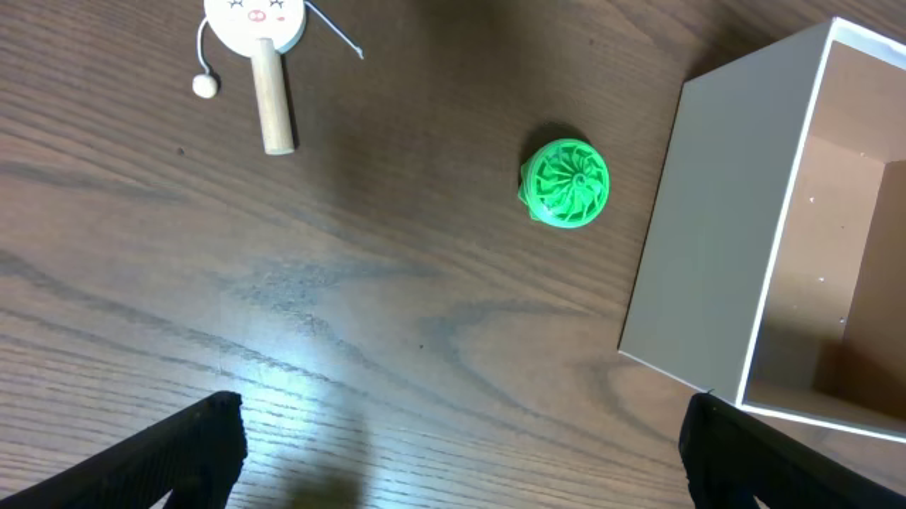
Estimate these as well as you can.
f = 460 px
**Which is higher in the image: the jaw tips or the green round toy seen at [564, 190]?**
The green round toy seen at [564, 190] is higher in the image.

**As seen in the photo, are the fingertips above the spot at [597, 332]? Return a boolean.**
False.

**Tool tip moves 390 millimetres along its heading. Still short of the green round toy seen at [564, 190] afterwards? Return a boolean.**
False

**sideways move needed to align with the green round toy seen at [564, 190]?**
The lateral offset of the green round toy seen at [564, 190] from the gripper fingertips is 6.2 centimetres right.

